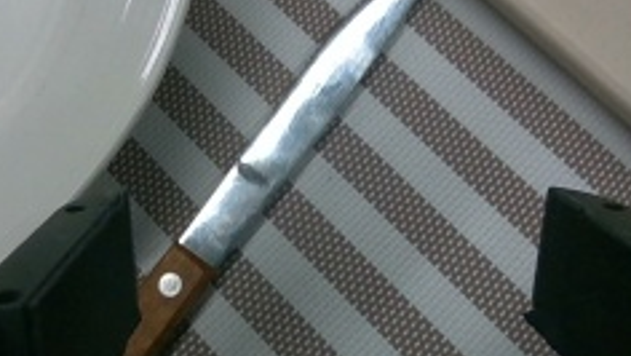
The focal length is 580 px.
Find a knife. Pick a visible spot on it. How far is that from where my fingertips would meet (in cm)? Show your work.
Where the fingertips would meet: at (341, 220), depth ≈ 11.4 cm
Knife: at (175, 285), depth ≈ 15.4 cm
Ahead = object depth − fingertip depth = 15.4 − 11.4 = 4.0 cm
Right of the fingertips ≈ -4.0 cm
Down from the fingertips ≈ 2.0 cm
Total distance = √(ahead² + right² + down²) = √(4.0² + (-4.0)² + 2.0²) = 6.0 cm
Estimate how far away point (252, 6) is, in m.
0.18
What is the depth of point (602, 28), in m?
0.17
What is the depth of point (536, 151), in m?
0.16
